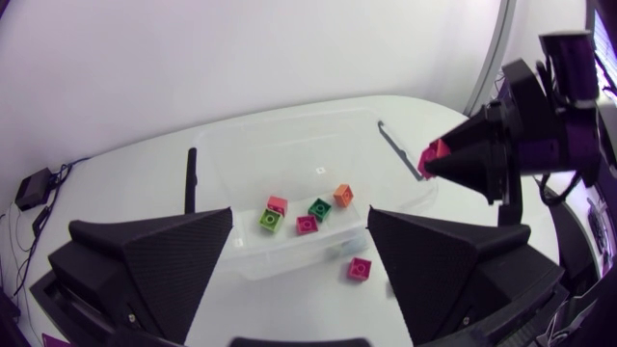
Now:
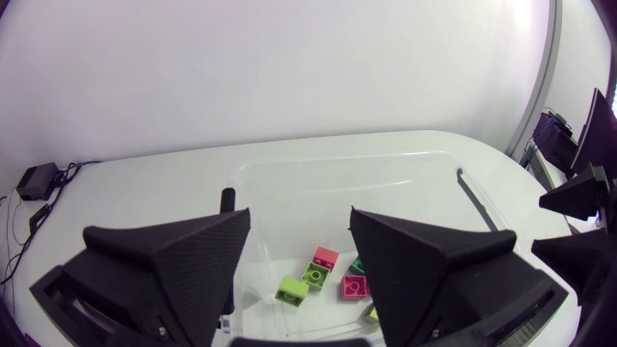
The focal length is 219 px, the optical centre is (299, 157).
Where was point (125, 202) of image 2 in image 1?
[116, 187]
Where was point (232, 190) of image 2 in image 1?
[195, 150]
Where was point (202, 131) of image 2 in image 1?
[174, 116]
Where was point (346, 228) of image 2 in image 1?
[291, 178]
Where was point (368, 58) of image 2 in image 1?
[312, 36]
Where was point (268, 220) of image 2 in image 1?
[227, 174]
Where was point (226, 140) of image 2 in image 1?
[195, 121]
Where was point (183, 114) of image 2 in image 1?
[156, 103]
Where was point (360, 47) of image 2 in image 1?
[303, 28]
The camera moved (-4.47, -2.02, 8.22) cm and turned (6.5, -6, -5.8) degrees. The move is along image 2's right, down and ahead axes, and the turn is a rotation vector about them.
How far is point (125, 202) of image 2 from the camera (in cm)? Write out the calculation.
Same point in image 1: (116, 187)
Lens distortion: too large to triangulate
Depth ~ 35.4 cm
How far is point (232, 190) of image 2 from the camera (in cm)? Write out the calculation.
Same point in image 1: (195, 150)
Lens distortion: too large to triangulate
Depth ~ 17.6 cm
